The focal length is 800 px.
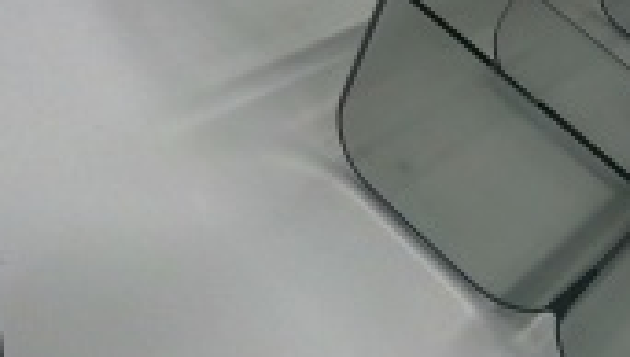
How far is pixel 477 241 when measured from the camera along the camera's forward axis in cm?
15.7

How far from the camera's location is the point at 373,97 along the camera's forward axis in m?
0.159

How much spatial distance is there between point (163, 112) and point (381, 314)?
63mm

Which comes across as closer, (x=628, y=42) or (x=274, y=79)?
(x=274, y=79)

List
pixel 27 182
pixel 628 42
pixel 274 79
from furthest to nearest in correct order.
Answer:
pixel 628 42
pixel 274 79
pixel 27 182

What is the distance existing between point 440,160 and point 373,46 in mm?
25

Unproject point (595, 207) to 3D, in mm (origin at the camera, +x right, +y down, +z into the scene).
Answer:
(47, 5, 134)

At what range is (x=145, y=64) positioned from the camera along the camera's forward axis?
17.9cm

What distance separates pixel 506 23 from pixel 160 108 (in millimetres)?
92

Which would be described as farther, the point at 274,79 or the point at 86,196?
the point at 274,79

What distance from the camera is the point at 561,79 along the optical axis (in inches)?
8.60

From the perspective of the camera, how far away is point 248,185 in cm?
16.5

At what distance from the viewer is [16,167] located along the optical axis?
15.1cm

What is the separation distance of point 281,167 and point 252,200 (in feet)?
0.040

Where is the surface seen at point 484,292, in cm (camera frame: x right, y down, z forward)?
(3.4, 2.3, 16.2)

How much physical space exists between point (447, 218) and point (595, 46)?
0.338 feet

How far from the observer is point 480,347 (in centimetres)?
15.4

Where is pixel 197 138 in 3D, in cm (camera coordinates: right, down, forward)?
(-2.5, -0.8, 16.9)

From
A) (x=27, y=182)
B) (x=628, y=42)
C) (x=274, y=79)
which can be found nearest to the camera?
(x=27, y=182)

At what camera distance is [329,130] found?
0.597ft

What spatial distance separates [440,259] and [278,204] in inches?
1.40

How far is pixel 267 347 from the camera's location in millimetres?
141
